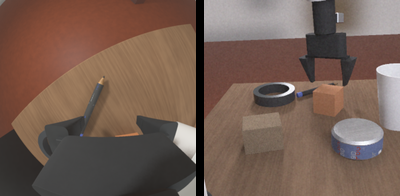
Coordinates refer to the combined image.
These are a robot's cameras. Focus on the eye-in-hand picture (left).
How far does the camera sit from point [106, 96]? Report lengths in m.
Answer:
0.164 m
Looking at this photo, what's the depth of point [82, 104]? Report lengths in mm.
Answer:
167 mm
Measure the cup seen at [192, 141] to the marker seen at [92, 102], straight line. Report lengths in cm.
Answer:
20.6 cm
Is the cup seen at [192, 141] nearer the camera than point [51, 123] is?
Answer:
Yes
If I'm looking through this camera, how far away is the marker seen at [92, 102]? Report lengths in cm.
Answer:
15.3 cm
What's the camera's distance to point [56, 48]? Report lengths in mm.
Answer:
811 mm
